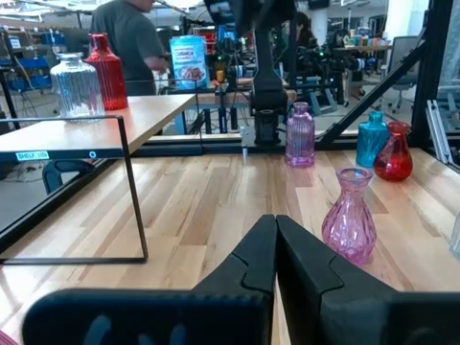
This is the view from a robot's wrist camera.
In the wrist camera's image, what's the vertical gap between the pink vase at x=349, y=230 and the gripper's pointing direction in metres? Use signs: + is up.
-0.118
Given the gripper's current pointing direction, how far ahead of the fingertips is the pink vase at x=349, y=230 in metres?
0.203
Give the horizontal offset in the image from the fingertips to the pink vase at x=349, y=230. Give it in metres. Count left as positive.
-0.098
